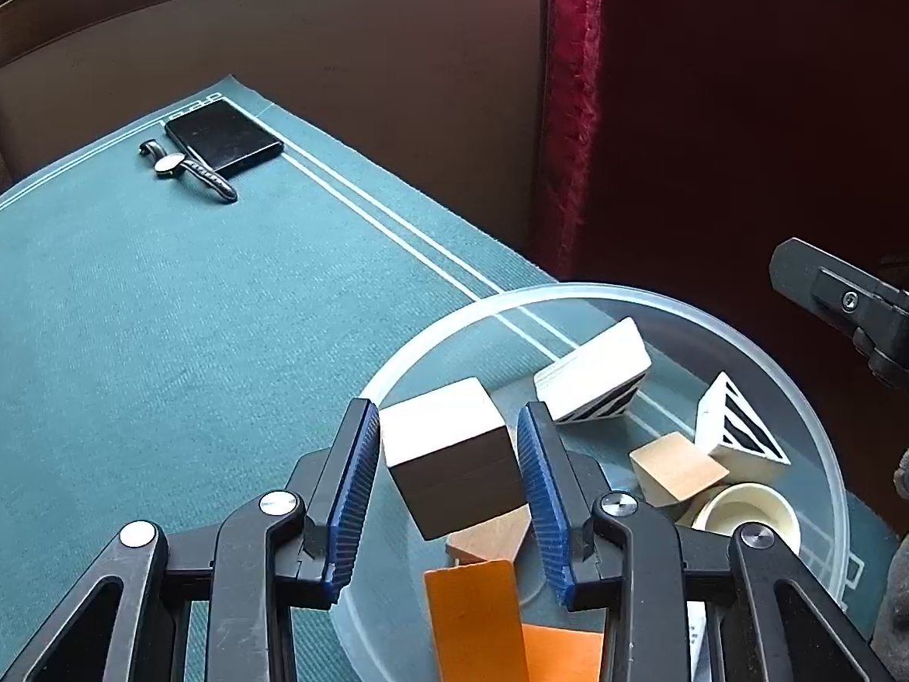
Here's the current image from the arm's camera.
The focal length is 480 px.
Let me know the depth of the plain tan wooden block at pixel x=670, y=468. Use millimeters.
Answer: 178 mm.
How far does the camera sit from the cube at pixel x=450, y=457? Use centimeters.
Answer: Its depth is about 10.1 cm.
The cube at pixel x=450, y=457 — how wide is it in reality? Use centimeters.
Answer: 2.8 cm or so.
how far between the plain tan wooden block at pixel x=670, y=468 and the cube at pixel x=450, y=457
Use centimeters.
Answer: My estimate is 12.8 cm.
